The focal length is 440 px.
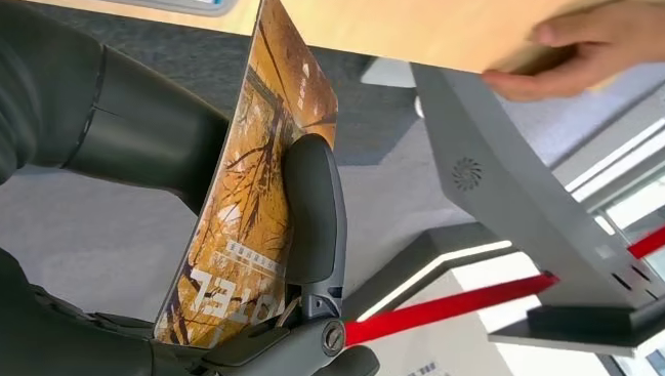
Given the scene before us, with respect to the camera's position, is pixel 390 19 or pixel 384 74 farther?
pixel 384 74

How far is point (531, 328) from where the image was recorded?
0.998 meters

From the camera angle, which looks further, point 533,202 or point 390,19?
point 533,202

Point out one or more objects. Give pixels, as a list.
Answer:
- card (257, 171)

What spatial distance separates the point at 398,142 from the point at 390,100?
0.988 feet

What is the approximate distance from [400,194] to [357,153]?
0.587m

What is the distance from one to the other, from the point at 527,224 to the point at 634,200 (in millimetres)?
2720

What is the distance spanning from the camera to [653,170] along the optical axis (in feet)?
10.357

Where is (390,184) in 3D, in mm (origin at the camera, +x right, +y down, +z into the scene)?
(282, -13, 2202)

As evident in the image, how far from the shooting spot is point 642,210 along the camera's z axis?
126.09 inches

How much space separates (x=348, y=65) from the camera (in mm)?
1365

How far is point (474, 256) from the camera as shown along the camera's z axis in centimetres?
295.7

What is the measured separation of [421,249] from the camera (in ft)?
9.545

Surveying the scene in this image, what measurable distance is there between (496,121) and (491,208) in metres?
0.245

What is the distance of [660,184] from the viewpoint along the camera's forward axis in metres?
3.130

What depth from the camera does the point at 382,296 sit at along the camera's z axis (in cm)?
314.3

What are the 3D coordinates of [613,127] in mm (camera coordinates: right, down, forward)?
(1566, -335, 2607)
